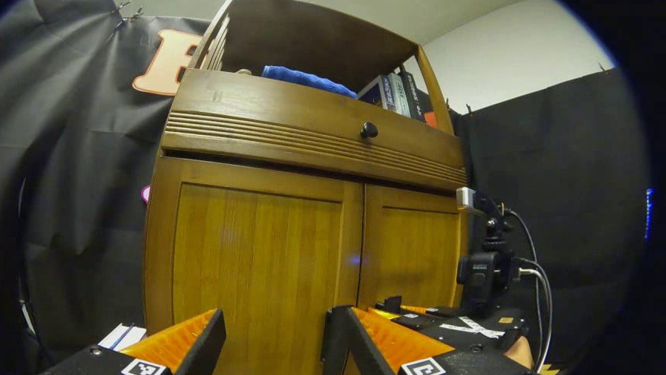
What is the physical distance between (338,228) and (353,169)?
92 millimetres

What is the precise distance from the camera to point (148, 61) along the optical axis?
1.657 feet

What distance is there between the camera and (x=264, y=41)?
60.0cm

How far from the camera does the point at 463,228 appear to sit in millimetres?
441

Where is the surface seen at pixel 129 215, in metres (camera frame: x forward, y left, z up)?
(0.459, 0.507, -0.079)

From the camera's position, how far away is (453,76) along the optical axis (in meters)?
1.474

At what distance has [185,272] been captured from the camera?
214 millimetres

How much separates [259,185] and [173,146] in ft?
0.379

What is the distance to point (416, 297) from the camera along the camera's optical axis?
359 mm

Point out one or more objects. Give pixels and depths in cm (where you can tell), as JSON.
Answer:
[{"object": "small dark knob", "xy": [369, 130], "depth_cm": 34.6}, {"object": "stand", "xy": [485, 263]}, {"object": "blue cloth", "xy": [306, 80], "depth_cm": 37.2}, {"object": "wooden shoe cabinet", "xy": [300, 225], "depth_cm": 29.2}]

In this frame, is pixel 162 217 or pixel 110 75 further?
pixel 110 75

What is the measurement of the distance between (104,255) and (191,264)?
460 millimetres

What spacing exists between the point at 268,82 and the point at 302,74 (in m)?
0.080

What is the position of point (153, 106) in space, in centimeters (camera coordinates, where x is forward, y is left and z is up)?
(51.8, 48.8, 27.0)

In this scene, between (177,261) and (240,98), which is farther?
(240,98)

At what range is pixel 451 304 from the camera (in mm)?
398

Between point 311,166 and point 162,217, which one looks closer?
point 162,217

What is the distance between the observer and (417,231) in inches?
15.07
